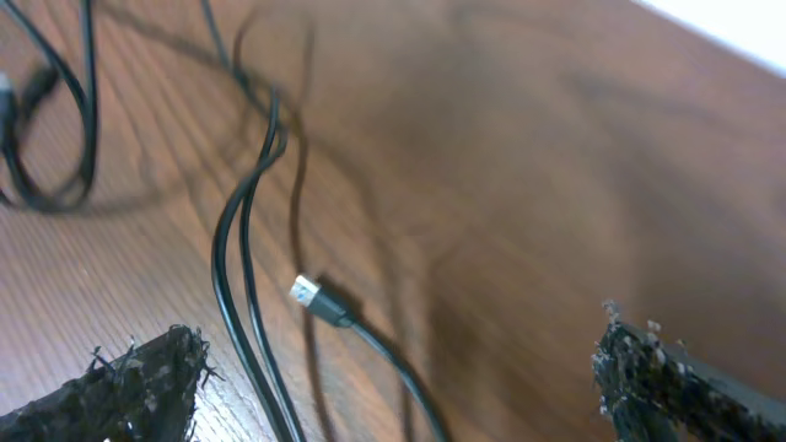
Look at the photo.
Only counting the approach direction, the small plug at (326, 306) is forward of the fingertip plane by 10 centimeters.
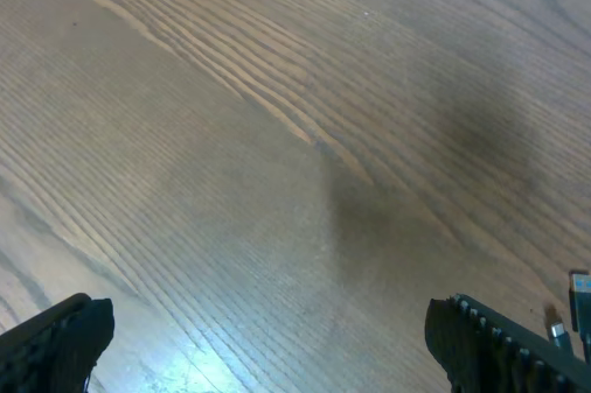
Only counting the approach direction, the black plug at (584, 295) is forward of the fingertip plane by 13 centimeters.
